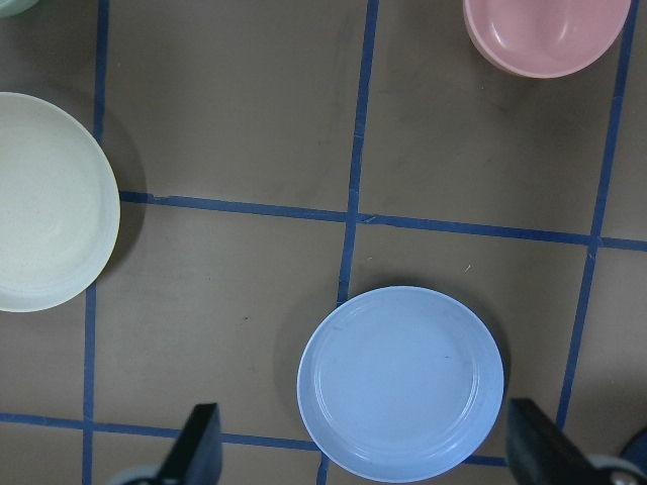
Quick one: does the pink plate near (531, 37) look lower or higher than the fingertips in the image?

higher

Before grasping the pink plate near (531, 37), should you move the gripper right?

yep

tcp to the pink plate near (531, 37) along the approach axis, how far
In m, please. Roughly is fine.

approximately 0.29 m

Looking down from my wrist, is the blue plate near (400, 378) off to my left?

nope

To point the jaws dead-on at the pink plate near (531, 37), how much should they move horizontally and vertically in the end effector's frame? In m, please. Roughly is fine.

right by 0.18 m and up by 0.22 m

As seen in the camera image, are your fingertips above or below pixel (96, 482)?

above

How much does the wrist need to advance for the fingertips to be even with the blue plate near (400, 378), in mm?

approximately 307 mm

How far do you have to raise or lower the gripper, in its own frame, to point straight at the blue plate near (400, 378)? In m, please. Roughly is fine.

down by 0.11 m

